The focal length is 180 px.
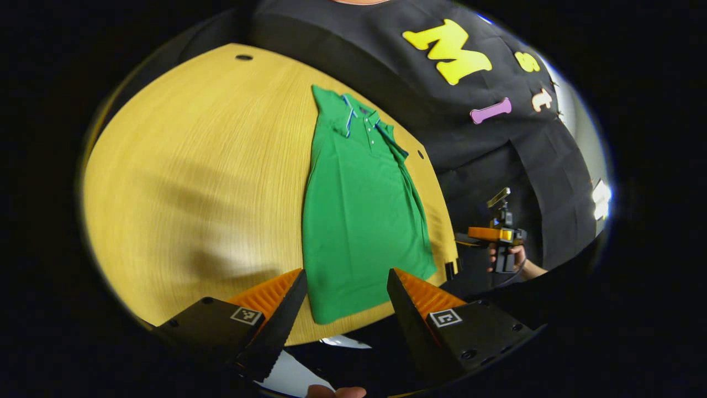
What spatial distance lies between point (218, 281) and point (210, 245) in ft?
0.136

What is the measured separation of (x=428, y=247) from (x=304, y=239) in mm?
361

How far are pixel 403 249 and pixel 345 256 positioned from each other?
158mm

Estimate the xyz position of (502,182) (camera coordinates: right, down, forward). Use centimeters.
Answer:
(95.4, -13.4, 81.9)

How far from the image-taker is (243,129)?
0.670 ft

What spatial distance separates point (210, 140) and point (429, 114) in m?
0.813

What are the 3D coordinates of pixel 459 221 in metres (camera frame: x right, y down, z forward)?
(0.770, 0.170, 1.109)

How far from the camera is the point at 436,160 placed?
1.017 m

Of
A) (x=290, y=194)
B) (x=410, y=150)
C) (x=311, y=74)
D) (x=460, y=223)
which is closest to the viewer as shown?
(x=290, y=194)

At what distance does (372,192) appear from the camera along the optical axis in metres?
0.335

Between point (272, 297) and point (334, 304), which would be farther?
point (334, 304)

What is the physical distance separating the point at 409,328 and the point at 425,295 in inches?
1.12

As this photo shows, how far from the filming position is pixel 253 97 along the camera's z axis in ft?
0.777

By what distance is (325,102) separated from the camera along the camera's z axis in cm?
35.3

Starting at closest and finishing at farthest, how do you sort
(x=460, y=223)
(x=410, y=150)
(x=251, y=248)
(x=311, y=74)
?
(x=251, y=248), (x=311, y=74), (x=410, y=150), (x=460, y=223)

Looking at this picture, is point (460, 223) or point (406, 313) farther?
point (460, 223)

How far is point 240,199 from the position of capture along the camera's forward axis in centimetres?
16.8

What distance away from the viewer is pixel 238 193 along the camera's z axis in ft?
0.555

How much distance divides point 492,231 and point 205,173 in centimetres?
54.5

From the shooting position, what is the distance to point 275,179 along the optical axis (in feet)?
0.693

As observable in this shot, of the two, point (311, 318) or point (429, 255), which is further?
point (429, 255)

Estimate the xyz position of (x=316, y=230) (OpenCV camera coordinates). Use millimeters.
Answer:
(-46, 42, 218)

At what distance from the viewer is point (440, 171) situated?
1142 millimetres
